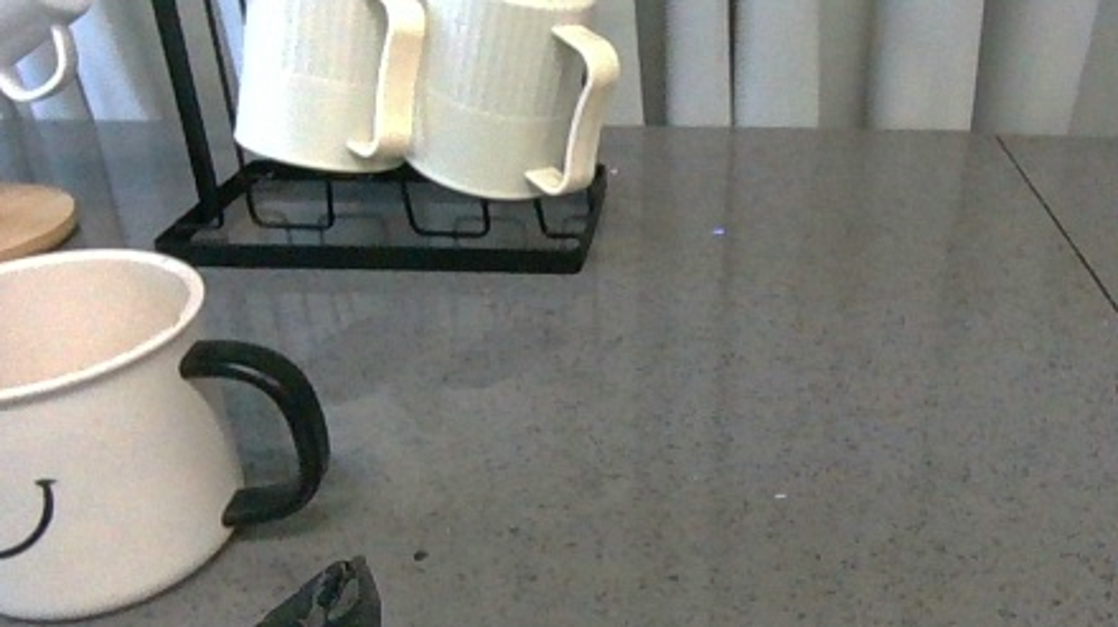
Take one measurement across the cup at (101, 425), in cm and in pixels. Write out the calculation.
True span: about 11.7 cm
Endpoints: (13, 259), (184, 579)
Apparent span = sqrt((184 - 13)^2 + (579 - 259)^2) = 363 px
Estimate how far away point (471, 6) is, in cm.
43.4
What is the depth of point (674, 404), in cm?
41.9
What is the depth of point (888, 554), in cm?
33.7
